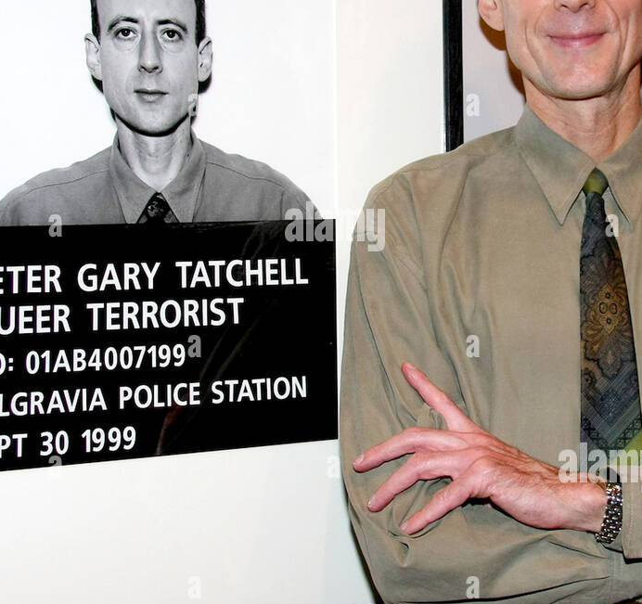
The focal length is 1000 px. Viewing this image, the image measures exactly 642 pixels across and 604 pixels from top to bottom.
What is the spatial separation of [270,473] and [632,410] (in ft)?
1.60

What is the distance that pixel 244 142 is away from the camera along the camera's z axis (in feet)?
4.45

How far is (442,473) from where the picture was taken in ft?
3.74

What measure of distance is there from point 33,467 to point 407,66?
2.50ft

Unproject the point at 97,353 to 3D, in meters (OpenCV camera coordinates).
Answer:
(-0.28, 0.07, 1.28)

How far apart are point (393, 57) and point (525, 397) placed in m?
0.53

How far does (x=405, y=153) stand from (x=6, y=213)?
575mm

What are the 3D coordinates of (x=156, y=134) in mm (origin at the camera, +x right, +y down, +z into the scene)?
(-215, -218, 1304)

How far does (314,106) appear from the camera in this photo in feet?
4.60

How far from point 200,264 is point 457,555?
1.64 feet

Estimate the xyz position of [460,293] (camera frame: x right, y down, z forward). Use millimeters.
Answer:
(179, -11, 1282)

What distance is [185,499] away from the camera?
1337 millimetres

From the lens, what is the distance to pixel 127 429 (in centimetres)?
130

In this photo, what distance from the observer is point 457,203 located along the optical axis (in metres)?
1.34

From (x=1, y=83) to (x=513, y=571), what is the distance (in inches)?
33.0

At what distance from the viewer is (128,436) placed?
130 centimetres

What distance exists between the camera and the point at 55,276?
1254 millimetres

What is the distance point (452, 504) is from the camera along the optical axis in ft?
3.68
